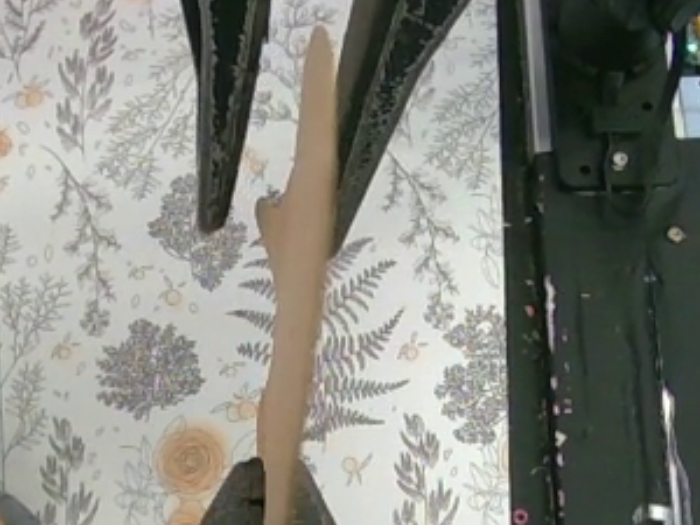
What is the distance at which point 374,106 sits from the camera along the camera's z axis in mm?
153

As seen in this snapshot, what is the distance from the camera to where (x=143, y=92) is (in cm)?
58.4

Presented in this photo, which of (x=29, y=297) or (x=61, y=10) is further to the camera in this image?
(x=61, y=10)

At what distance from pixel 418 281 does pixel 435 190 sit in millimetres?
58

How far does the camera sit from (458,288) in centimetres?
54.3

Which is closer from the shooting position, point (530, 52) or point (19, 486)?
point (19, 486)

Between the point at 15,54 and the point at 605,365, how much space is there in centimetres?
41.5

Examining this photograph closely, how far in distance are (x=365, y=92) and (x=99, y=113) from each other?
0.462 meters

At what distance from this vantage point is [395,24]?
0.466 feet

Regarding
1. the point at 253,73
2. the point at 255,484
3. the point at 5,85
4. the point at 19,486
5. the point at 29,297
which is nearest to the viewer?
the point at 255,484

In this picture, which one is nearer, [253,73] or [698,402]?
[253,73]

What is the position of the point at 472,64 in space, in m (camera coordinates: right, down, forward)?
(0.075, -0.122, 0.592)

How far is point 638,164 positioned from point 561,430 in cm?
16.3

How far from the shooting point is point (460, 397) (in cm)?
52.1

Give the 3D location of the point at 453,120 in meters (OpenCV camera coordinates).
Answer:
(0.062, -0.086, 0.579)

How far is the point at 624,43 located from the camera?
21.38 inches

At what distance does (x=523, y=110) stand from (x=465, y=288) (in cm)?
12.2

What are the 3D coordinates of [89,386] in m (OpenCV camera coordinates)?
(-0.152, 0.072, 0.521)

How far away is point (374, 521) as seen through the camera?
1.632 feet

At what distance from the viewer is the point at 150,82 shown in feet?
1.924

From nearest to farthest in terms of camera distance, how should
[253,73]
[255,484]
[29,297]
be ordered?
[255,484] → [253,73] → [29,297]

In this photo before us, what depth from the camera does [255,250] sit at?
1.802ft

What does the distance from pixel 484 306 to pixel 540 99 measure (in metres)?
0.135
